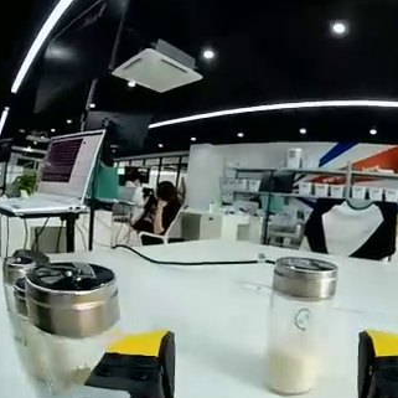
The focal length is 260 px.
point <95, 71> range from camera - 65.5 centimetres
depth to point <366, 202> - 99.8 centimetres
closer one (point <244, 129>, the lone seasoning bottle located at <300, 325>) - the lone seasoning bottle located at <300, 325>
